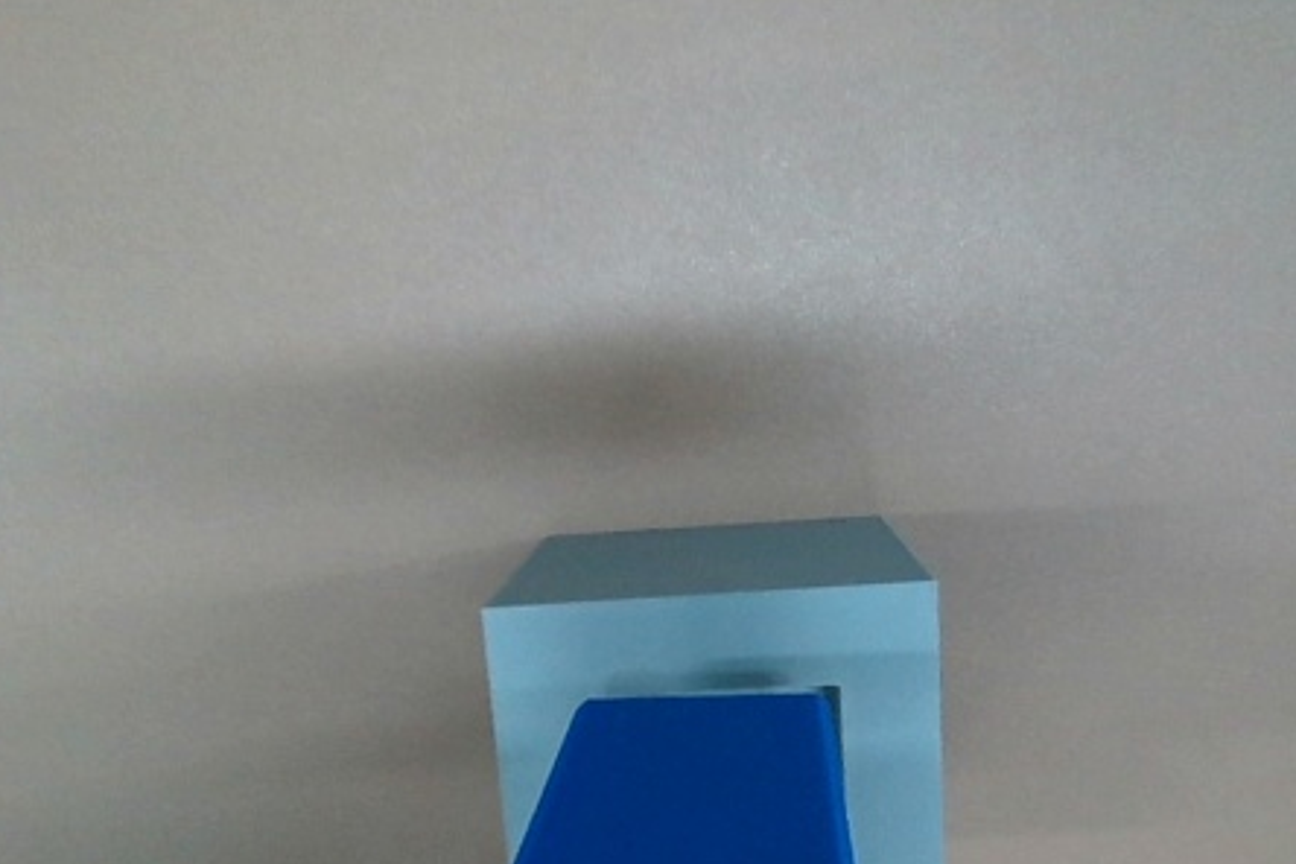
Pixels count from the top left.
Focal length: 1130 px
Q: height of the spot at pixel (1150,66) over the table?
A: 0.0 in
